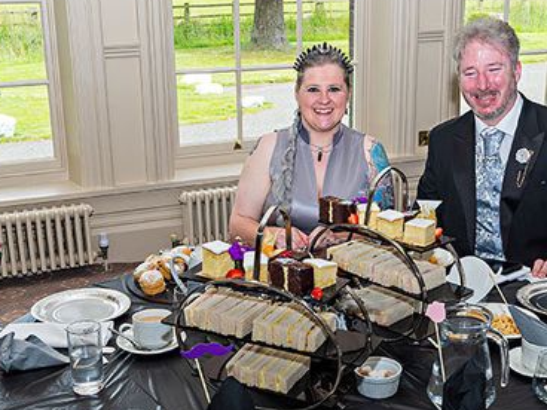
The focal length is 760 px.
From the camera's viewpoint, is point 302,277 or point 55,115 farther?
point 55,115

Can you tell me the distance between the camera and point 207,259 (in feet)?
5.97

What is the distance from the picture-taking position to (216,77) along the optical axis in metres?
5.10

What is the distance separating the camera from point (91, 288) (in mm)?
2402

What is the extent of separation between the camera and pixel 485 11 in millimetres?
5739

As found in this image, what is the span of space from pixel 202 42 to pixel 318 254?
3.18 meters

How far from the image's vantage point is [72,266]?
4.70 metres

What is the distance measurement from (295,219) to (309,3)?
2688mm

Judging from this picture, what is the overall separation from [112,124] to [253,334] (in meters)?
3.25

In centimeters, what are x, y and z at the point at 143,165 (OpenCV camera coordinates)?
(-82, -25, 478)

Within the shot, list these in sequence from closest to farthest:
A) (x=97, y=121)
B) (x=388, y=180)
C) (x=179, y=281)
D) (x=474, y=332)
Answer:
(x=474, y=332) → (x=179, y=281) → (x=388, y=180) → (x=97, y=121)

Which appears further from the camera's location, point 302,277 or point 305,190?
point 305,190

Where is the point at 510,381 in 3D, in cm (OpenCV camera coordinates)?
(55, 41, 180)

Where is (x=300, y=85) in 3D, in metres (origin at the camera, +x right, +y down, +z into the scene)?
(0.10, -0.45, 2.91)

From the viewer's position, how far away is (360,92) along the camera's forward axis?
5.48 m

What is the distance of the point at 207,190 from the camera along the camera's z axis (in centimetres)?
484

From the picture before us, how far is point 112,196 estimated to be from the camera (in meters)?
4.73

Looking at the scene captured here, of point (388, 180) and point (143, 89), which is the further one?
point (143, 89)

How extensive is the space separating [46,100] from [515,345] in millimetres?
3627

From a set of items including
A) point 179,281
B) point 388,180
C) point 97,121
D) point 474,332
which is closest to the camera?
point 474,332

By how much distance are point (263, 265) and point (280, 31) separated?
3.67 m

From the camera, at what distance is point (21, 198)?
4.52 metres

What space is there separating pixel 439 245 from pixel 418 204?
31 cm
